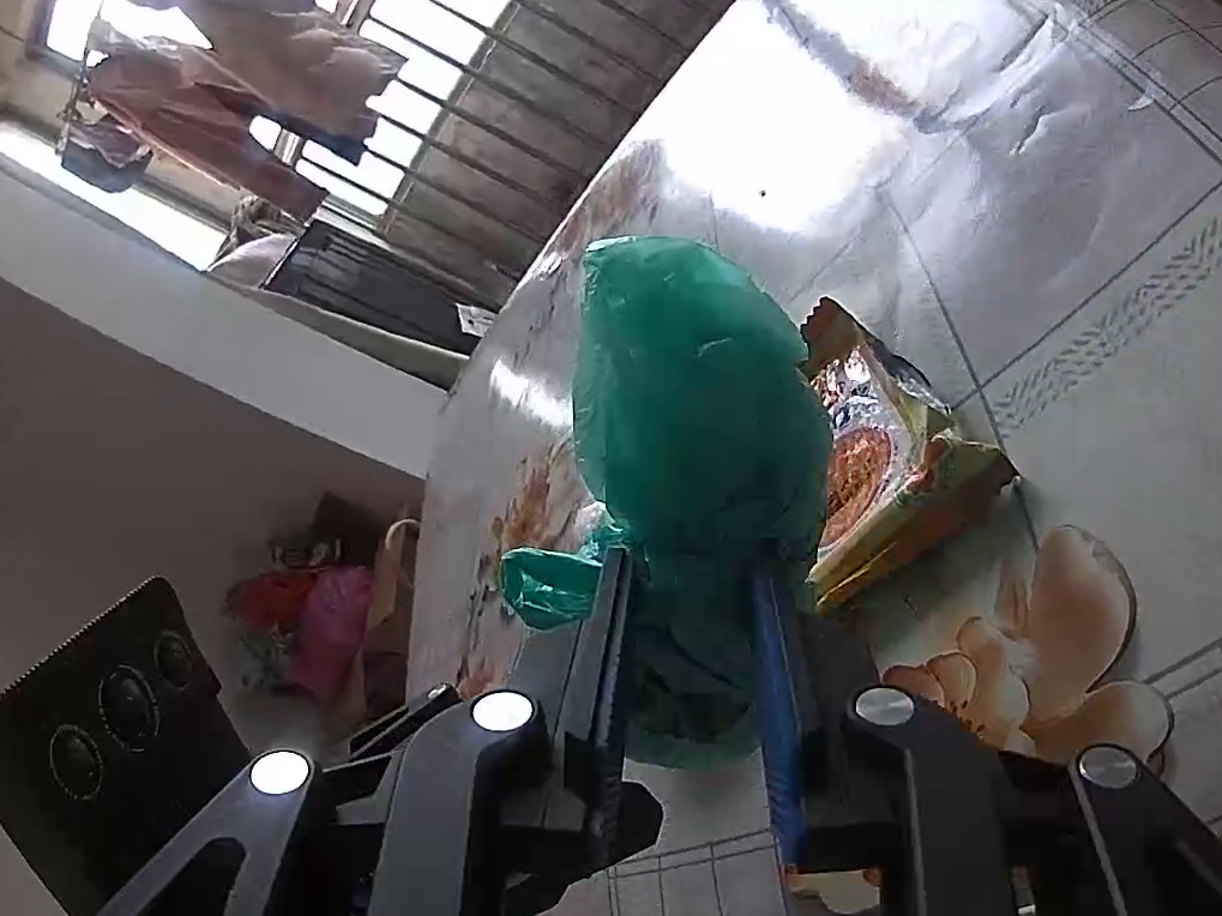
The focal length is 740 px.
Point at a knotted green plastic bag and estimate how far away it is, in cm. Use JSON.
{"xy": [703, 440], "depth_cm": 11.6}
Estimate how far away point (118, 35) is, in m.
1.567
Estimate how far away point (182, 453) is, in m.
1.282
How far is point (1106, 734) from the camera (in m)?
0.123
